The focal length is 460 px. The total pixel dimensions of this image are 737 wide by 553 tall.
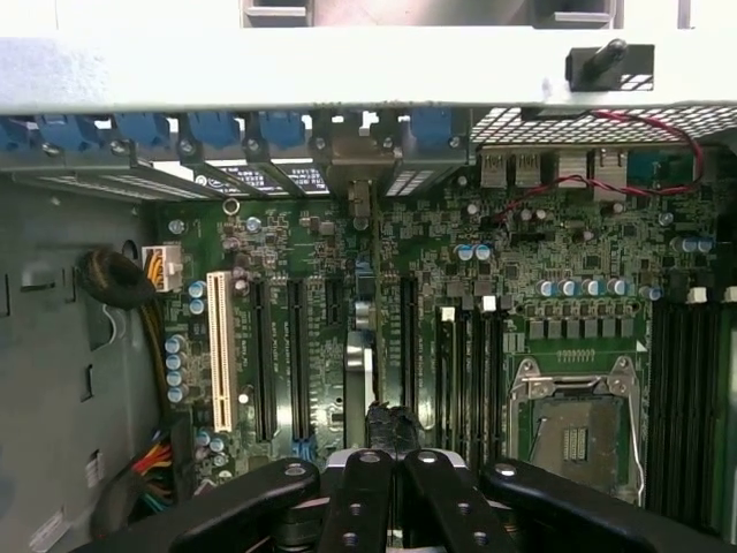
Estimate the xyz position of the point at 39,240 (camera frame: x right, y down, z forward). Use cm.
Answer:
(-12.0, -1.5, 16.5)

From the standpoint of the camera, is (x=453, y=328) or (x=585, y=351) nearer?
(x=453, y=328)

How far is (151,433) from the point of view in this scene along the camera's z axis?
24.5cm

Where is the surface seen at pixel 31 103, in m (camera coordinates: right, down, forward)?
(-0.072, -0.038, 0.096)

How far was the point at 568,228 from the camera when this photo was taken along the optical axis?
251 millimetres

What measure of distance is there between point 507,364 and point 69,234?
0.22 metres

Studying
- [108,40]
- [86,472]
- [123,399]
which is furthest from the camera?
[123,399]

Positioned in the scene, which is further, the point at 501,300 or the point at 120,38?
the point at 501,300

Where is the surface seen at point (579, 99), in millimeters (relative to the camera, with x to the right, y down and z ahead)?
(47, -40, 99)

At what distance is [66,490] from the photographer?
0.18 metres

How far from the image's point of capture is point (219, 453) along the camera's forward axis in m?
0.26

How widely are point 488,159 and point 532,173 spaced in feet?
0.08

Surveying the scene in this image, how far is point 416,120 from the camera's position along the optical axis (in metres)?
0.12

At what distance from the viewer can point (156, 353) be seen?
245 millimetres

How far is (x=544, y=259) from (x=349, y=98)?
0.19 metres

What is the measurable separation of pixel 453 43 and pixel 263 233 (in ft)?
0.56

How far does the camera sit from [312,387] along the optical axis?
0.25 m

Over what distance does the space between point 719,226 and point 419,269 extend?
0.563 ft

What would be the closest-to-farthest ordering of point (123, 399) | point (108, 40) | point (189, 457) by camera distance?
point (108, 40) < point (123, 399) < point (189, 457)

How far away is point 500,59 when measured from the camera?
3.81 inches

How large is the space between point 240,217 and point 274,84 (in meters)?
0.16

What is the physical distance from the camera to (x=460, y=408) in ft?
0.84

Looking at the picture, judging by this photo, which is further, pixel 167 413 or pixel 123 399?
pixel 167 413
